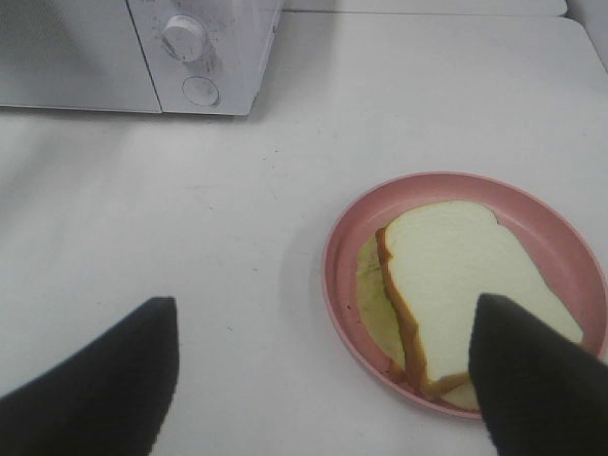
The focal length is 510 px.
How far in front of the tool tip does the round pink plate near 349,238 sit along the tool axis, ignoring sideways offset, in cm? 28.1 cm
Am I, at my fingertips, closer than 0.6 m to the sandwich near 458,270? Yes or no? yes
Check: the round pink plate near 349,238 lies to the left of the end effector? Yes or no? no
